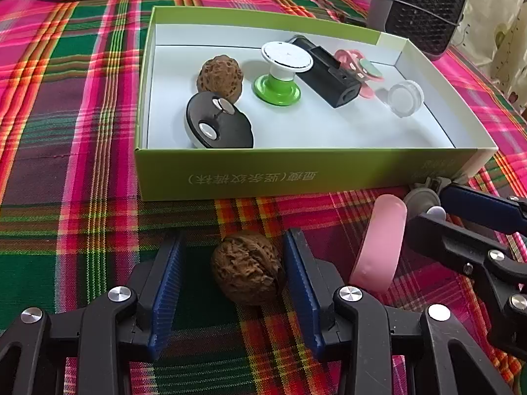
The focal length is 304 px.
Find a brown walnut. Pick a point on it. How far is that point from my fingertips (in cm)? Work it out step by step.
Where the fingertips would meet: at (233, 238), depth: about 13.1 cm
Brown walnut: at (247, 267), depth: about 10.7 cm
Forward = object depth - fingertip depth = 10.7 - 13.1 = -2.4 cm
Right of the fingertips: about 0.5 cm
Down from the fingertips: about 0.5 cm
Distance = sqrt(forward^2 + right^2 + down^2) = sqrt((-2.4)^2 + 0.5^2 + 0.5^2) = 2.5 cm
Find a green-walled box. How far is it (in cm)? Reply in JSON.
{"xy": [297, 176], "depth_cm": 13.6}
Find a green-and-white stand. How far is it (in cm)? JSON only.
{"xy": [283, 70], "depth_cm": 17.9}
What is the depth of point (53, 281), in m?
0.105
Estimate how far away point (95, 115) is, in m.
0.168
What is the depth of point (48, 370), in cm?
5.2
